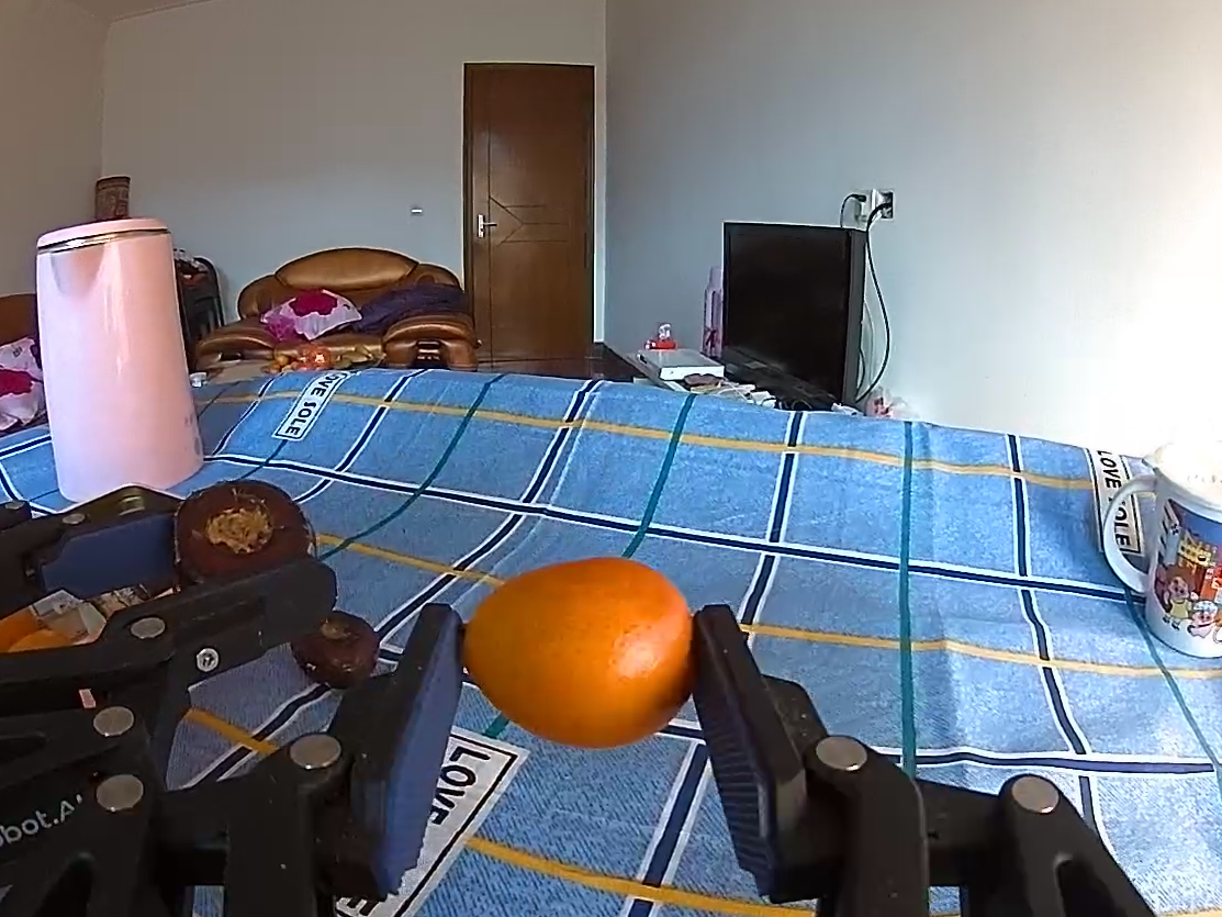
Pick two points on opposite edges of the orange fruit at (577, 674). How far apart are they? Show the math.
Actual span: about 3.1 cm
Endpoints: (577, 561), (577, 745)
Span in pixels = 745 - 561 = 184 px
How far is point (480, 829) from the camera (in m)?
0.195
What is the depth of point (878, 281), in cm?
162.1
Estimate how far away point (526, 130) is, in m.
4.203
